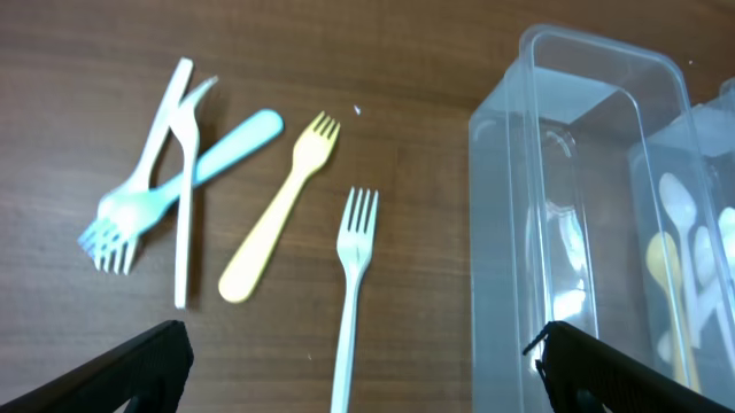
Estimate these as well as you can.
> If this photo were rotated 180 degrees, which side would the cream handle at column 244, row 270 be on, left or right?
right
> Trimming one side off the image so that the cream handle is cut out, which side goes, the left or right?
left
